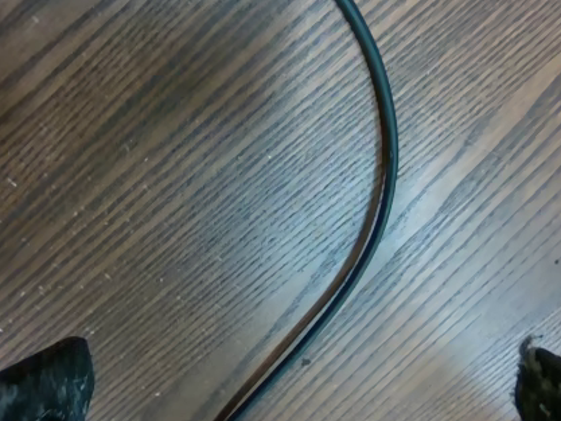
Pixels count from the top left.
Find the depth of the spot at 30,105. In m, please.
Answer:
The depth is 0.130m.
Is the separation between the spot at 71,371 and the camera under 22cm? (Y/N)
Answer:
Y.
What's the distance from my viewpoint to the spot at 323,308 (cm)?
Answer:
18.5cm from the camera.
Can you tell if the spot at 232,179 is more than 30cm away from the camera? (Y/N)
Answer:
N.
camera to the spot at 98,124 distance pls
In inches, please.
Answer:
I'd say 5.4in.
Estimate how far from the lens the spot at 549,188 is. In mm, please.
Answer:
Its depth is about 183mm.
